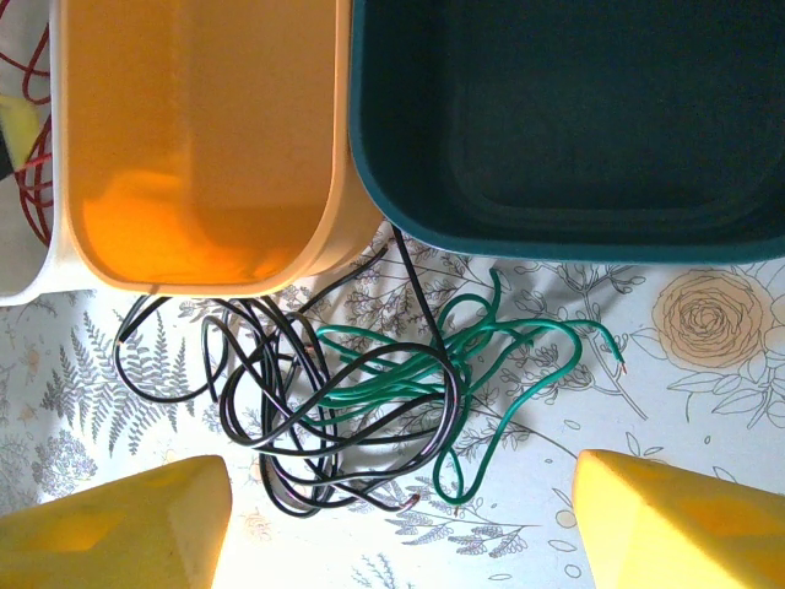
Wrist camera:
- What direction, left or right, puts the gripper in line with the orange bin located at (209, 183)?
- From what I can see, left.
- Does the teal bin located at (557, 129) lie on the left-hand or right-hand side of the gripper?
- Looks like right.
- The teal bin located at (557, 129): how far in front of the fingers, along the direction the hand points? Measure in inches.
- Approximately 5.6 in.
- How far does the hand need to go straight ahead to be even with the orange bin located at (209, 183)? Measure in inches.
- Close to 8.5 in.
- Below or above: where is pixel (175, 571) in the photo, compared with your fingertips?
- In the photo, pixel (175, 571) is below the fingertips.
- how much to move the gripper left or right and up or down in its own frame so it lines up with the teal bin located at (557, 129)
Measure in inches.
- The gripper should go 2.7 in to the right and 1.9 in up.
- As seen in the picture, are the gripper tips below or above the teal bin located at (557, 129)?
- In the picture, the gripper tips are below the teal bin located at (557, 129).
